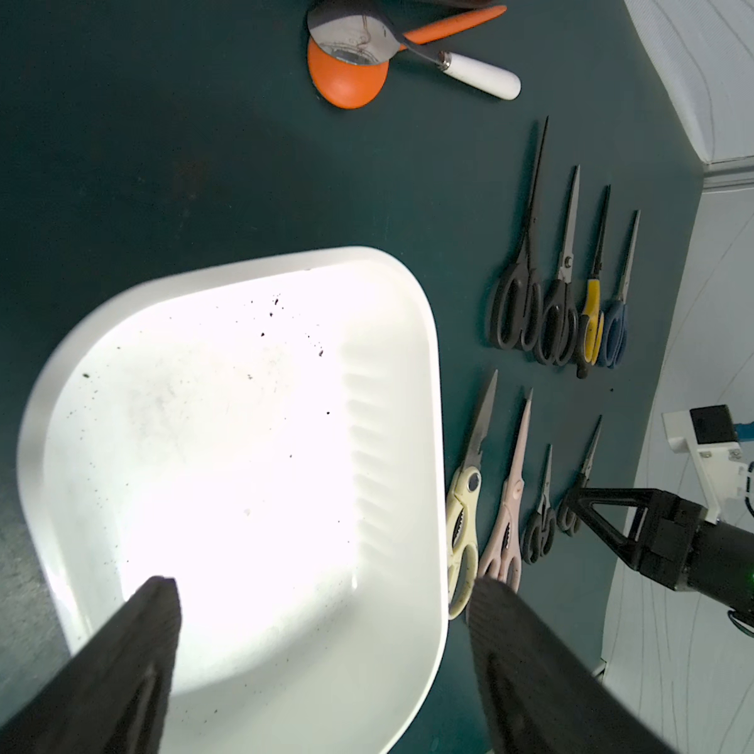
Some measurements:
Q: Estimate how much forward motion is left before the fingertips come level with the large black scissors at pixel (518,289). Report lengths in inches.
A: Approx. 9.8 in.
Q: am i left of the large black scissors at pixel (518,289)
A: yes
